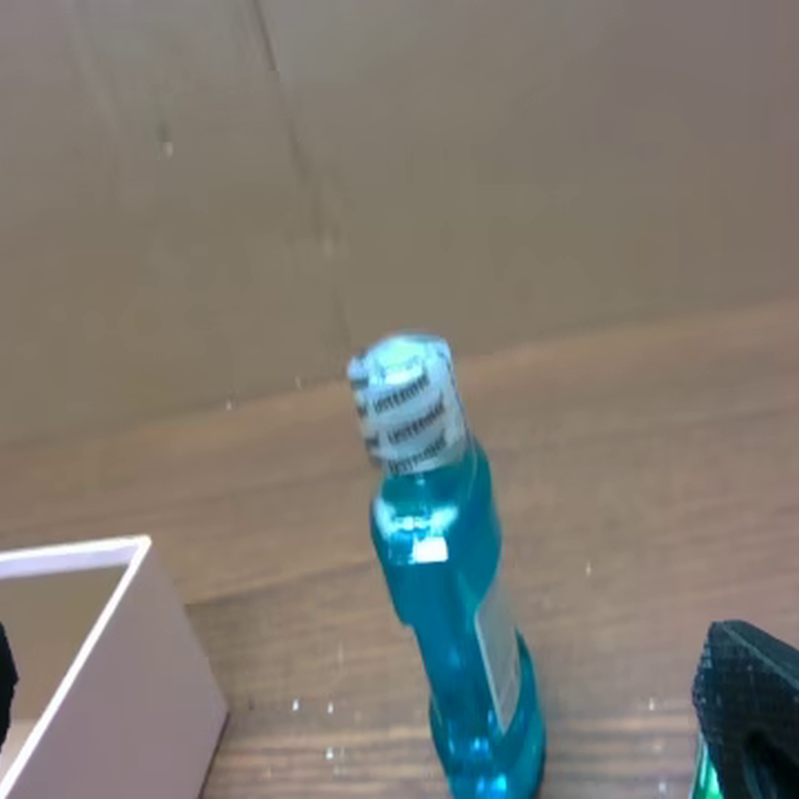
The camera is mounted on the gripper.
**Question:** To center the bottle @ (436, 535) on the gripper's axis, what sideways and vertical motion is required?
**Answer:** Right: 2.5 cm and down: 4.7 cm

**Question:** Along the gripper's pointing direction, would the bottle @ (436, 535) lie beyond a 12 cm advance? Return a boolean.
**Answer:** False

